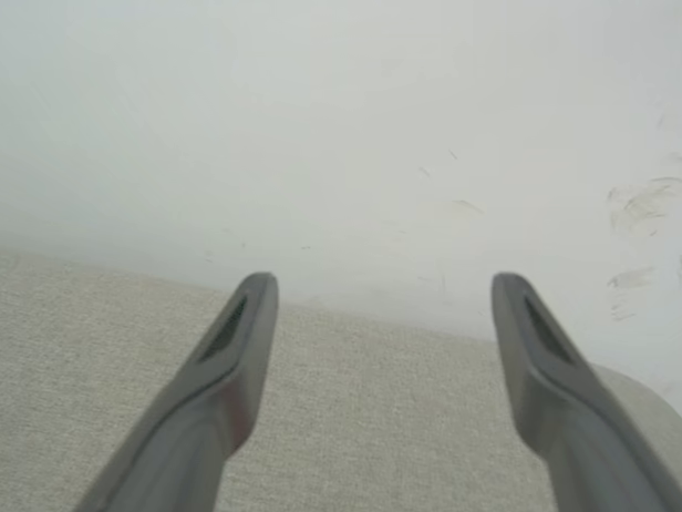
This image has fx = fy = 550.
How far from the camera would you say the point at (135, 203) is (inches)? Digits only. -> 24.4
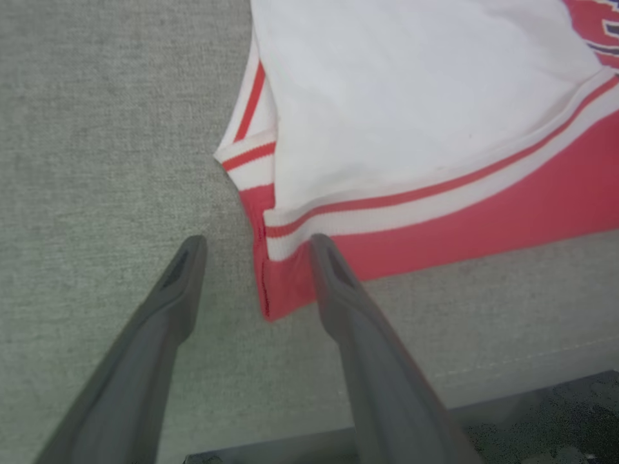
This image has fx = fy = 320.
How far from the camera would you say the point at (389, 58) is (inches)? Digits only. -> 5.0
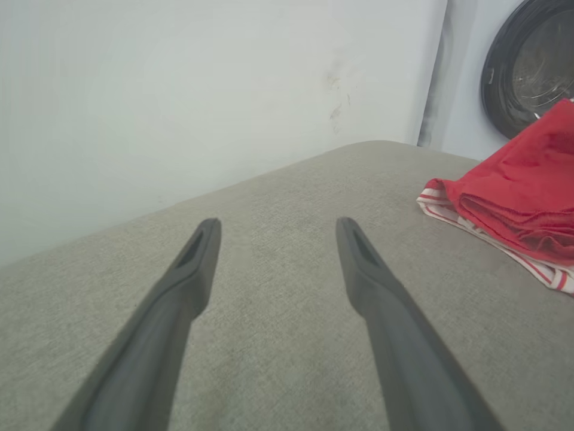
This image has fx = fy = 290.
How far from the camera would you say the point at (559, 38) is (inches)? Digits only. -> 32.0
